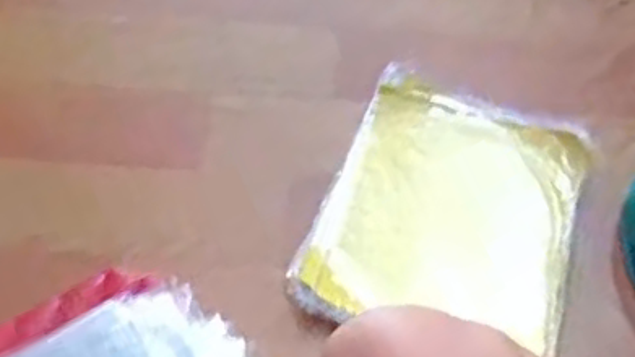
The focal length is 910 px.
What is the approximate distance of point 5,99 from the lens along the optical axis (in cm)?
76.1

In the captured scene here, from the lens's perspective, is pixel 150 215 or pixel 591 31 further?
pixel 591 31

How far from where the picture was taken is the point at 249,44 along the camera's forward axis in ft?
2.75

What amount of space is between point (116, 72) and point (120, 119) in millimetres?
45

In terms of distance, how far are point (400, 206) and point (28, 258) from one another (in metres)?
0.31

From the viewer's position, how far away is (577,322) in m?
0.71

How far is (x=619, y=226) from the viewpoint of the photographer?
74.6cm

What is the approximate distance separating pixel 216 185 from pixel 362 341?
0.22 meters

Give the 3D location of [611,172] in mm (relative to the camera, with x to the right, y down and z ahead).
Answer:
(263, -5, 812)

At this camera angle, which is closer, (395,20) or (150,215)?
(150,215)

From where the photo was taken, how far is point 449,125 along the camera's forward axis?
0.77 m

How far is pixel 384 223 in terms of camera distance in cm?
72.7

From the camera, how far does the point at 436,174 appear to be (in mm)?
751

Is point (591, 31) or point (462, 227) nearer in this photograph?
point (462, 227)

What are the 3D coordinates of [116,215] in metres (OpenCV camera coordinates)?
(-0.168, 0.031, 0.754)

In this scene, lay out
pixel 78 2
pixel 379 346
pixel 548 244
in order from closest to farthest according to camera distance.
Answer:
pixel 379 346 → pixel 548 244 → pixel 78 2

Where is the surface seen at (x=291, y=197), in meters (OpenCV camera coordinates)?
(-0.022, 0.015, 0.750)

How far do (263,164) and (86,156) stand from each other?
150 millimetres

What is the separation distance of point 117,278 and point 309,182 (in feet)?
1.07

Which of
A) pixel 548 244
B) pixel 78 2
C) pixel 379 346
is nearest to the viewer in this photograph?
pixel 379 346

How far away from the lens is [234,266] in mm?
742

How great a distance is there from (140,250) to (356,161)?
19.3 centimetres

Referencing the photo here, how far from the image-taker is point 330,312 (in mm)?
679
